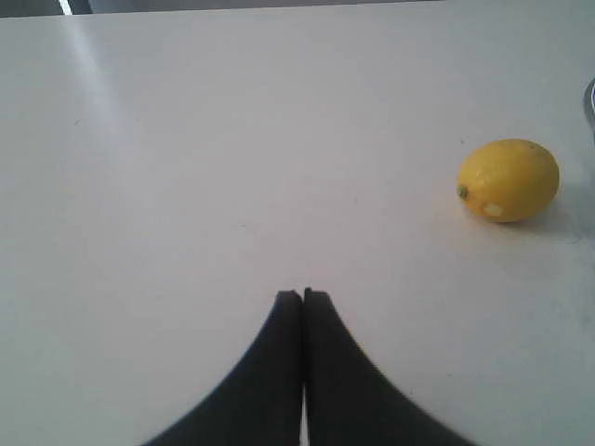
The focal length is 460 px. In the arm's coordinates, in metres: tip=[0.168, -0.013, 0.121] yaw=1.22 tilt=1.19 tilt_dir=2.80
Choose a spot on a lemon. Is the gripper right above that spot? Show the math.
Lemon: pixel (509, 179)
Where the gripper would land: below the picture
Error right in the picture ~ 0.130 m
Error up in the picture ~ 0.155 m
Picture right, in the arm's axes = (cos(yaw), sin(yaw)) = (cos(1.22), sin(1.22)) = (0.344, 0.939)
Picture up, in the arm's axes = (-sin(yaw), cos(yaw)) = (-0.939, 0.344)
Move = error right * picture right + error up * picture up = 0.130 * (0.344, 0.939) + 0.155 * (-0.939, 0.344) = (-0.101, 0.175) m
Target = tip + move = (0.168, -0.013) + (-0.101, 0.175) = (0.067, 0.162) m
Length of the move = sqrt((-0.101)**2 + 0.175**2) = 0.202 m
Lined up (within 0.02 m)? 0.202 >= 0.02, so no
